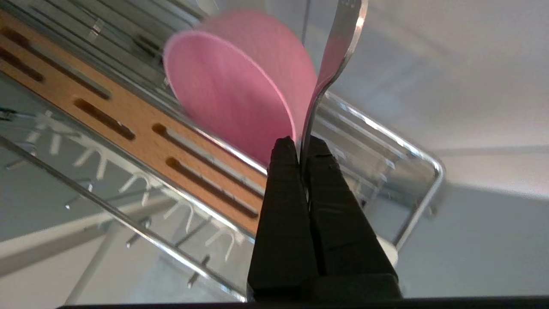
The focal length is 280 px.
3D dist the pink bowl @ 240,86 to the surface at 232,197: 10.1 centimeters
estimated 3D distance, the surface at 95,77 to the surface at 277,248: 25.1 centimeters
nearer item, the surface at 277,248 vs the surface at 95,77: the surface at 277,248
